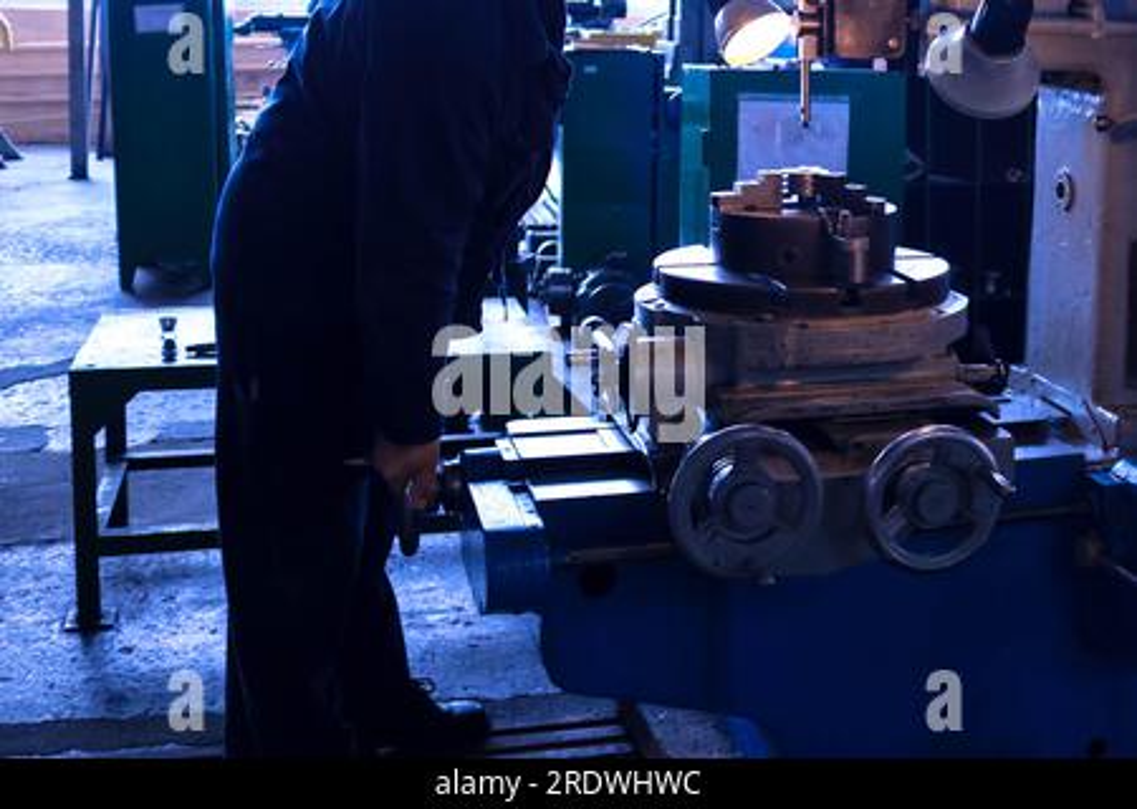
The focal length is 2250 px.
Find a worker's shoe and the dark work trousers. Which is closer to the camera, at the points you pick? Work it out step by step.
Worker's shoe: pixel (435, 726), depth ~ 449.2 cm
Dark work trousers: pixel (296, 489), depth ~ 382.9 cm
Compare the depths: 382.9 < 449.2
Closer to the camera: dark work trousers
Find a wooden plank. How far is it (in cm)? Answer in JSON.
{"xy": [557, 739], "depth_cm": 456.6}
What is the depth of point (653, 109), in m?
6.70
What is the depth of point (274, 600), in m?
3.88
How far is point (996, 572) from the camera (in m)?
3.60
